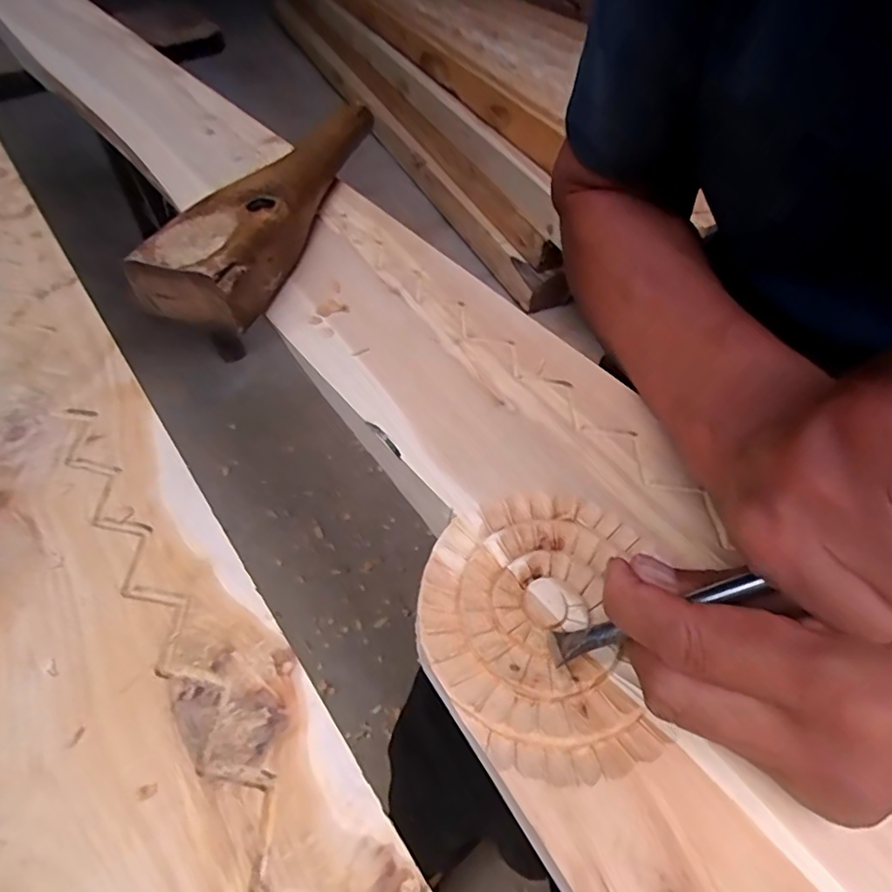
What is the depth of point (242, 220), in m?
0.385
